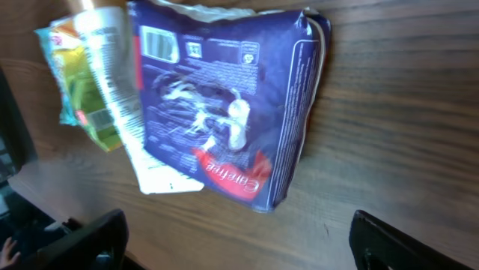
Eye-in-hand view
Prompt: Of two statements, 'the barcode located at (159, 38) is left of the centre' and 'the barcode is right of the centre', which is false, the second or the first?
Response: the second

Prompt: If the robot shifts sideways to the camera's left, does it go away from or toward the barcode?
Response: toward

